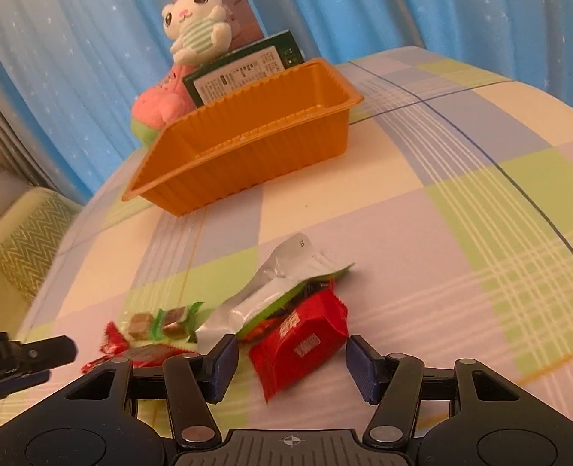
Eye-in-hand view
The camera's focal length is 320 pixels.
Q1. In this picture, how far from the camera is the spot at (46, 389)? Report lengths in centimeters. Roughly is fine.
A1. About 23 centimeters.

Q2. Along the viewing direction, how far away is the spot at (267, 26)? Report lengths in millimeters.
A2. It's about 674 millimeters away.

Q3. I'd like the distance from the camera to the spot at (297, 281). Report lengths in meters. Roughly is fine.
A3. That's 0.19 meters.

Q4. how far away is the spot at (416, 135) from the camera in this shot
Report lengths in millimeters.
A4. Its depth is about 311 millimeters.

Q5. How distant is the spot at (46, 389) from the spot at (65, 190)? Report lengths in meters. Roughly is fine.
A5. Best guess: 1.39 meters.

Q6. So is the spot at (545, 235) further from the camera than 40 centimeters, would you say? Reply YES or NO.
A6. NO

